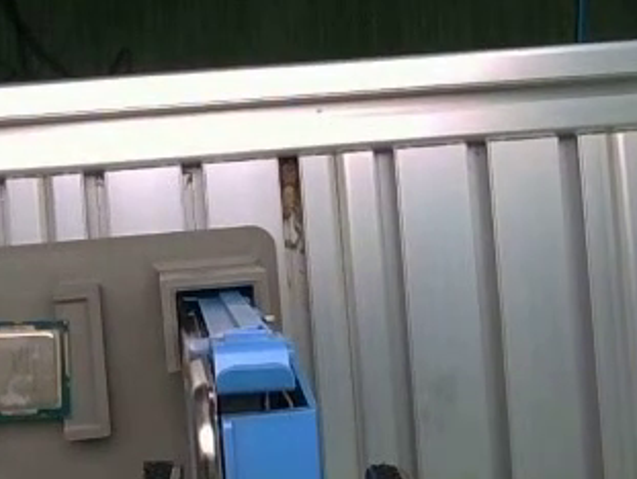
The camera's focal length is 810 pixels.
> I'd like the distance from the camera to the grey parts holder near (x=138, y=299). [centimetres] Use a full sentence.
Measured from the camera, the grey parts holder near (x=138, y=299) is 31.6 cm away.
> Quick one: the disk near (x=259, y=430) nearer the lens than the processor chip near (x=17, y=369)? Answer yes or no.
yes
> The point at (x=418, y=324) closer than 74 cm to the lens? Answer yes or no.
yes
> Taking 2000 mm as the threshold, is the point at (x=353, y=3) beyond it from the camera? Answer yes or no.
no
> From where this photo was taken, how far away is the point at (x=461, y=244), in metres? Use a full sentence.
The distance from the camera to the point at (x=461, y=244) is 0.351 m.
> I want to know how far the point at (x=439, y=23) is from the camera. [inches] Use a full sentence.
The point at (x=439, y=23) appears at a camera distance of 47.8 in.
